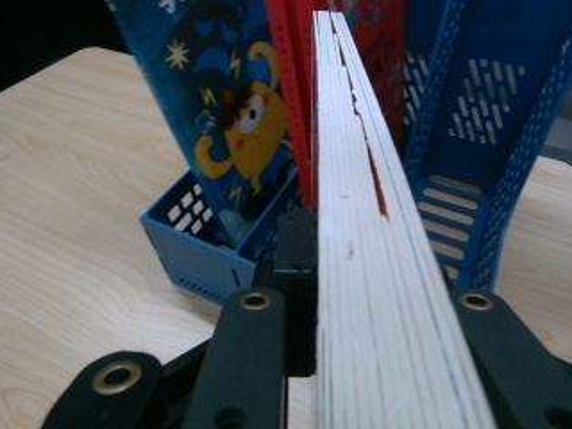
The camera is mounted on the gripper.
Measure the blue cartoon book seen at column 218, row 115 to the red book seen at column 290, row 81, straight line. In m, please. About 0.081 m.
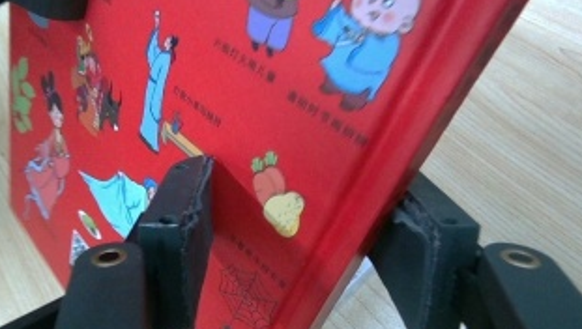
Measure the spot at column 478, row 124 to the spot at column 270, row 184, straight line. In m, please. About 0.181 m.
